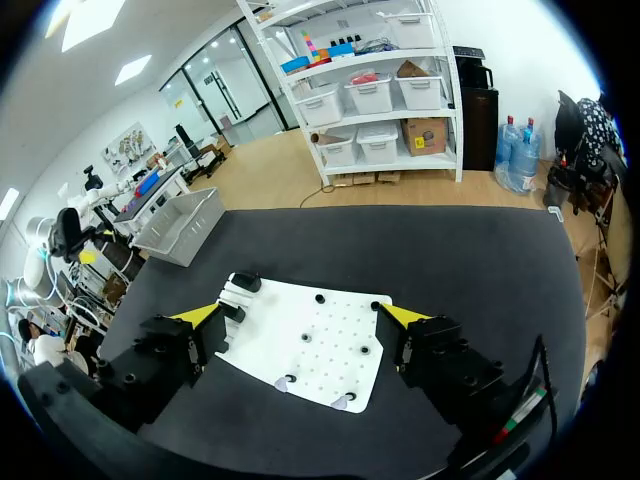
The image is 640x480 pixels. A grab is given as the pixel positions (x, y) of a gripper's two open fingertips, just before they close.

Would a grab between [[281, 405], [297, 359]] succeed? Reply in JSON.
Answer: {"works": true}

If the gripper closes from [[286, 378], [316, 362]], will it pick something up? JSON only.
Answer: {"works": false, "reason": "finger_hits_object"}

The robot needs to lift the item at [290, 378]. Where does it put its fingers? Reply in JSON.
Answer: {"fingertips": [[271, 382], [307, 382]]}

